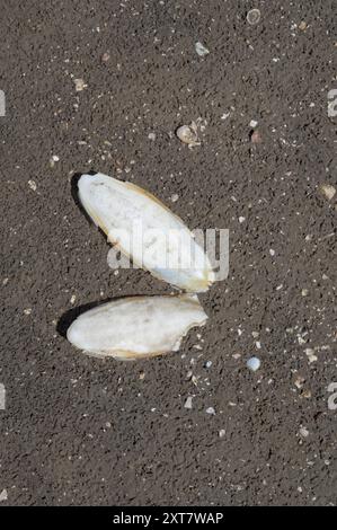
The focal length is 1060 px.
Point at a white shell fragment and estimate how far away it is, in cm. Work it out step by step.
Location: (136, 326)
Edges: (68, 338), (205, 314)
Apparent span = √((205 − 68)² + (338 − 314)²) = 139 px
True span ≈ 13.0 cm
Distance = focal length × true span ÷ apparent span = 1060 × 13.0 ÷ 139 = 99.1 cm
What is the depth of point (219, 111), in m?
1.00
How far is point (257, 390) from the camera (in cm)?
99.2
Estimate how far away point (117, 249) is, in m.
1.00
